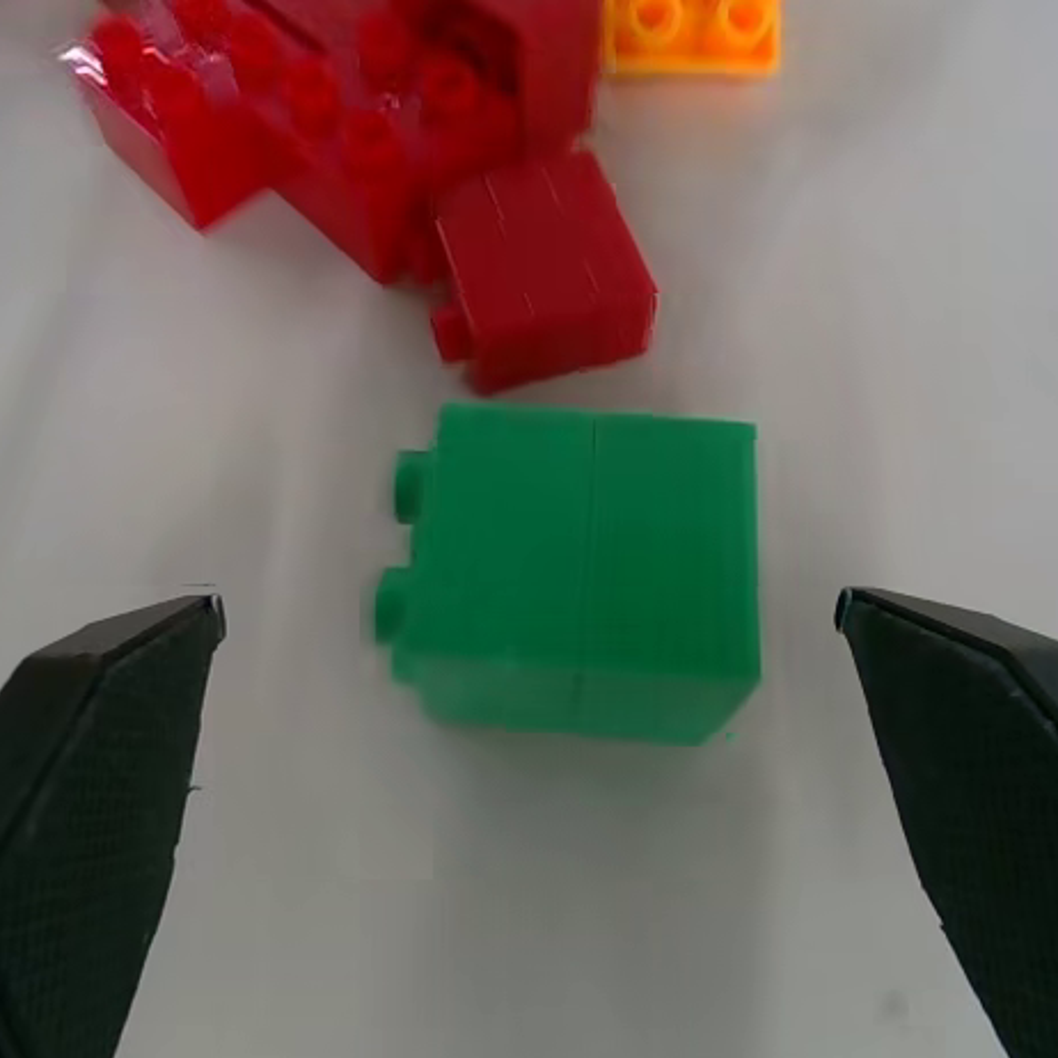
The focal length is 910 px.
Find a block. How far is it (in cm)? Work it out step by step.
Pixel: (555, 296)
Endpoints: (510, 168), (560, 375)
Apparent size = √((560 - 510)² + (375 - 168)²) = 213 px
Real size ≈ 3.5 cm
Distance from the camera = focal length · real size / apparent size = 910 · 3.5 / 213 = 15.0 cm
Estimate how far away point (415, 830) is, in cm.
12.2
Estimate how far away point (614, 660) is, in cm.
10.1
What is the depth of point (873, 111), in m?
0.17
